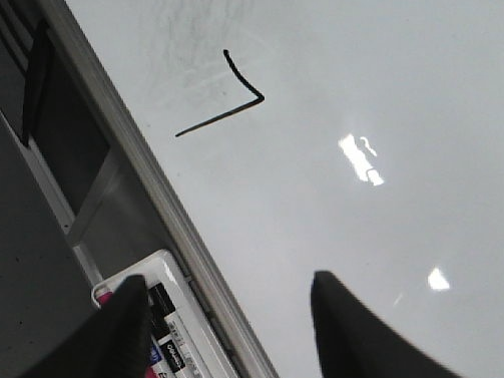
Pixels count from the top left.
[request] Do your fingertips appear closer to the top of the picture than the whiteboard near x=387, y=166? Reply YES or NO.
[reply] NO.
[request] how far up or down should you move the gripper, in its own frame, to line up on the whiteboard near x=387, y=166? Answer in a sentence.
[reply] In the gripper's frame, the vertical correction needed to align with the whiteboard near x=387, y=166 is 31 mm down.
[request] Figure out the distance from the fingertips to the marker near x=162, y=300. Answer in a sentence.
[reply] The gap from the gripper tips to the marker near x=162, y=300 is around 379 mm.
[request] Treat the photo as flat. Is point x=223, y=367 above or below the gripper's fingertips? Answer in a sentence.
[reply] In the photo, point x=223, y=367 is below the gripper's fingertips.
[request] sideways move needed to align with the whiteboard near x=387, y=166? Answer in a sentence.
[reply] The off-center distance of the whiteboard near x=387, y=166 from the gripper centerline is 95 mm to the right.
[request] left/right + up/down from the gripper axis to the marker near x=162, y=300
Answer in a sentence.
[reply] To line the gripper up with the marker near x=162, y=300 in its own frame, it should move 68 mm to the left and 212 mm down.
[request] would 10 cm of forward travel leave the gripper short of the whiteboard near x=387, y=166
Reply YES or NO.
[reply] YES
